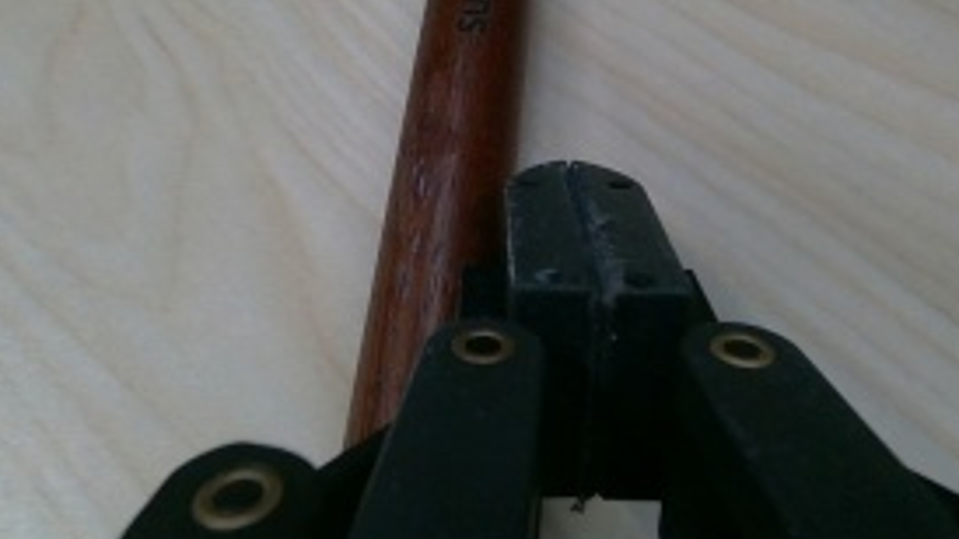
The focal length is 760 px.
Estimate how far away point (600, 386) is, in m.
0.073
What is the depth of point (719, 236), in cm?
12.2
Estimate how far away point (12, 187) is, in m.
0.127
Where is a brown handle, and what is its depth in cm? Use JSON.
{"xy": [460, 124], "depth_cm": 9.9}
